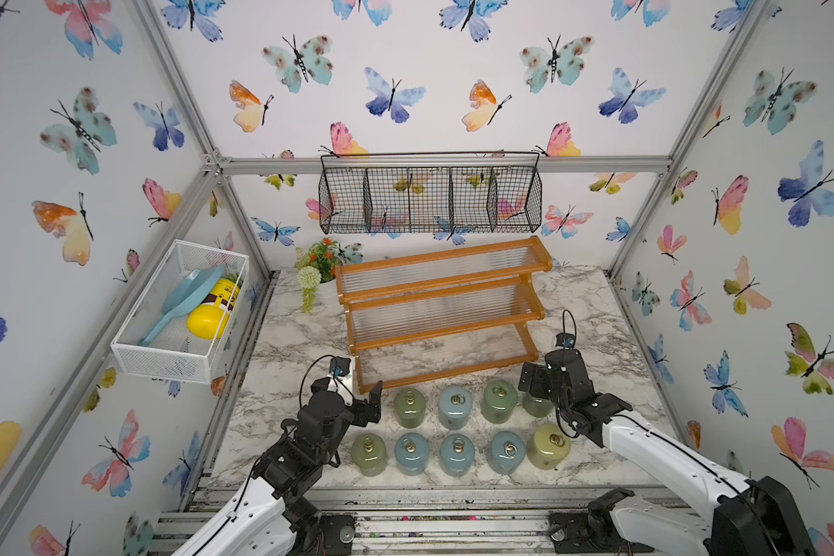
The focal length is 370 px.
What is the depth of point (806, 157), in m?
0.63
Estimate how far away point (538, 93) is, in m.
0.84
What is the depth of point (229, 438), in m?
0.89
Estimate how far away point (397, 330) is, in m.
0.91
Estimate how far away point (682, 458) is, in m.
0.49
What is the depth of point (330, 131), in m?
0.91
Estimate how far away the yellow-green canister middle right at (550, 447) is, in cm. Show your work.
Edge pixels: (533, 441), (568, 453)
Actual span ~ 7.7 cm
Span in the image = sqrt((568 - 533)**2 + (453 - 441)**2) = 37 px
Depth = focal length * actual span / span in the image = 370 * 7.7 / 37 = 77.0 cm
